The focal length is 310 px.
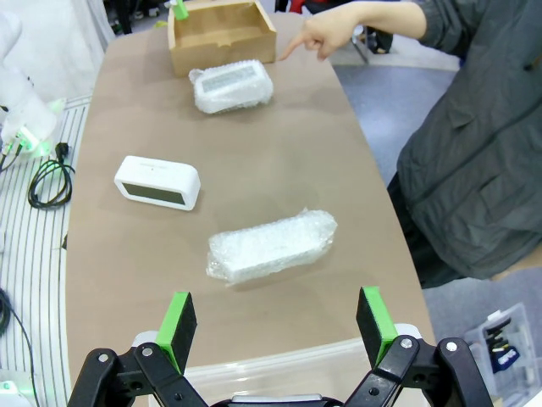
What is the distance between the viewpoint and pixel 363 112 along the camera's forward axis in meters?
1.848

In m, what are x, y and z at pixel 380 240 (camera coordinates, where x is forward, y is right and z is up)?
(0.500, 0.185, -0.053)

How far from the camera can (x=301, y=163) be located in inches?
22.18

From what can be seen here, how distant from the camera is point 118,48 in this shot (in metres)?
0.730

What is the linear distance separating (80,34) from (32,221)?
138.9 cm

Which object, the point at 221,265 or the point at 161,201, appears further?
the point at 161,201

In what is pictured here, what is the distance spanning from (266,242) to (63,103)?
2.809 feet

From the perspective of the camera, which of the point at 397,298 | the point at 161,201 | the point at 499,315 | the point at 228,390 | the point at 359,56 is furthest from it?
the point at 359,56

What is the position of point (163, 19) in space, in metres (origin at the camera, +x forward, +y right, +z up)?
(2.257, -0.951, 1.678)

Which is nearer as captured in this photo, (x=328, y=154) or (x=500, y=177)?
(x=500, y=177)

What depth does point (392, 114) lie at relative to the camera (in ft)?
6.097

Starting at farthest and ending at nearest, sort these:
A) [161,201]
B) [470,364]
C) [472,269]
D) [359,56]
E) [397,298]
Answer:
1. [359,56]
2. [472,269]
3. [161,201]
4. [397,298]
5. [470,364]

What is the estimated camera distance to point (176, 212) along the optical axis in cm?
50.9

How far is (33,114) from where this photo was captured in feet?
2.154

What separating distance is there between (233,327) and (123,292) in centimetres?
18.5

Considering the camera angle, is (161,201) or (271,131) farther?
(271,131)

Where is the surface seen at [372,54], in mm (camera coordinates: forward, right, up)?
(2153, 798, 1223)

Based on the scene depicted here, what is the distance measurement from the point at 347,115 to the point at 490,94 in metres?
0.307

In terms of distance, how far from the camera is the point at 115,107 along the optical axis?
62.1cm

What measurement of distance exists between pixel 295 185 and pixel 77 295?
1.400ft

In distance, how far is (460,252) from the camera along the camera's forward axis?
1.778ft

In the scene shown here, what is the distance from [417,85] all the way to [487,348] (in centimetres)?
185.1

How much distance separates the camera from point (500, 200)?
414 mm
